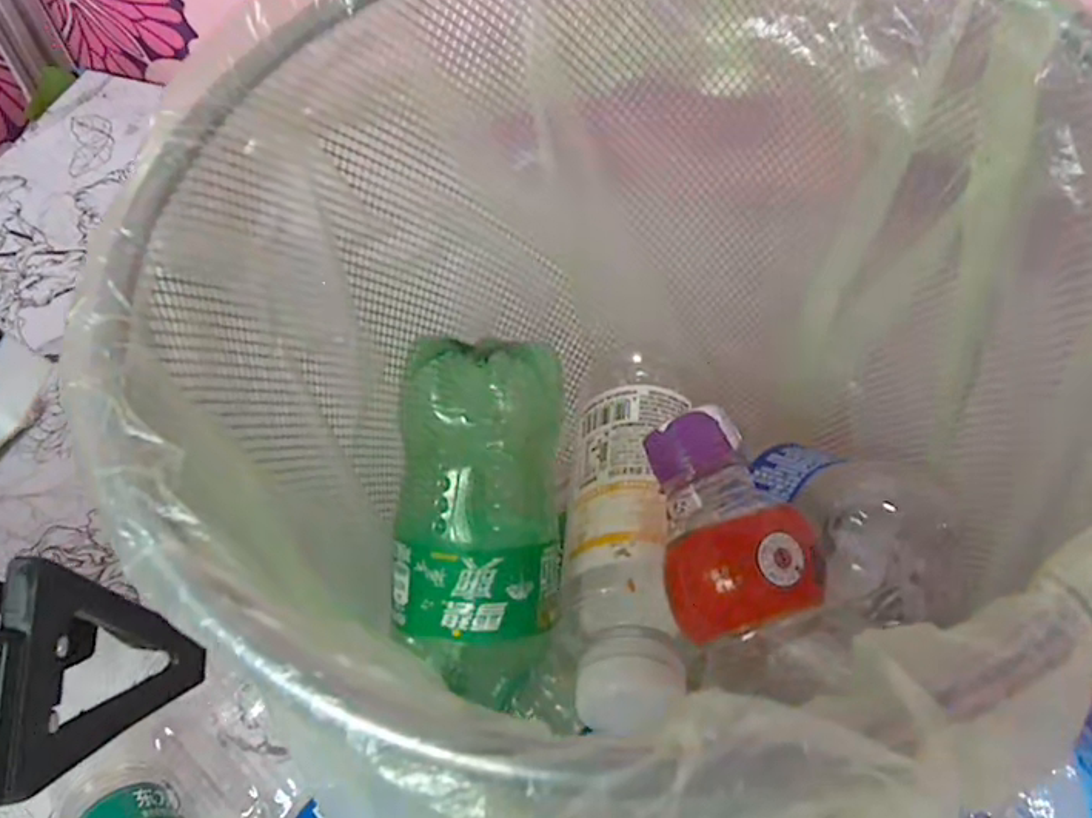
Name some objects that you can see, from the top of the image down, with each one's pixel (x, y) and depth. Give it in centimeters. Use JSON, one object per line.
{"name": "clear plastic bottle", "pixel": [740, 559], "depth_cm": 33.9}
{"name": "green plastic bottle", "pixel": [476, 564], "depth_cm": 35.9}
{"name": "clear plastic bottle", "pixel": [630, 657], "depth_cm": 36.6}

